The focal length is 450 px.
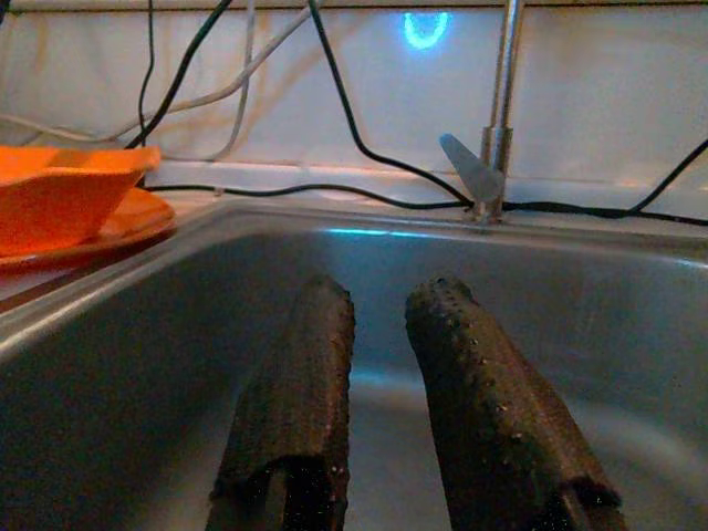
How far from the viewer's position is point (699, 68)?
1.335ft

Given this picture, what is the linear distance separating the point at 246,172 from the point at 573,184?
36.0 cm

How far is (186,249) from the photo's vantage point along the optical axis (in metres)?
0.345

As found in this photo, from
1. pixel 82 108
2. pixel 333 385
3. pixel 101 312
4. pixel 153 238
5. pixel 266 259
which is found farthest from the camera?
pixel 82 108

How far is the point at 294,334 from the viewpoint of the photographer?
7.6 cm

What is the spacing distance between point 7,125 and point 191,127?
10.29 inches

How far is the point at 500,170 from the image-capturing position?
1.359 ft

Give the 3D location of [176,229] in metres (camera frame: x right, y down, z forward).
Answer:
(-0.152, -0.025, 0.376)

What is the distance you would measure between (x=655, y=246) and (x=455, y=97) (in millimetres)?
229

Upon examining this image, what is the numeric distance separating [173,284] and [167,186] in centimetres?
25.0

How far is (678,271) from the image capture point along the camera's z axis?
1.171ft

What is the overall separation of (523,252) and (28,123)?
1.995ft

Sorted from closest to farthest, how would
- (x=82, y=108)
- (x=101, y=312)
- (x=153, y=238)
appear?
1. (x=101, y=312)
2. (x=153, y=238)
3. (x=82, y=108)

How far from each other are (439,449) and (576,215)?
17.33 inches

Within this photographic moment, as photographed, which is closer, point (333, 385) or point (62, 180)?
point (333, 385)

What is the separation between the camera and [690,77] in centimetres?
41.0

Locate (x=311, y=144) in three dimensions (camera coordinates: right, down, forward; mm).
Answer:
(-49, -129, 499)

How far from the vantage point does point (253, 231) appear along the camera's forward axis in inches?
15.83

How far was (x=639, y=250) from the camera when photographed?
1.226ft

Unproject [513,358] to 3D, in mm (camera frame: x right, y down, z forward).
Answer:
(25, 16, 71)

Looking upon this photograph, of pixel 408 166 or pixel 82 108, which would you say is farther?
pixel 82 108

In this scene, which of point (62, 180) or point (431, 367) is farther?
point (62, 180)

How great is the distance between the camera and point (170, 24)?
0.472 m
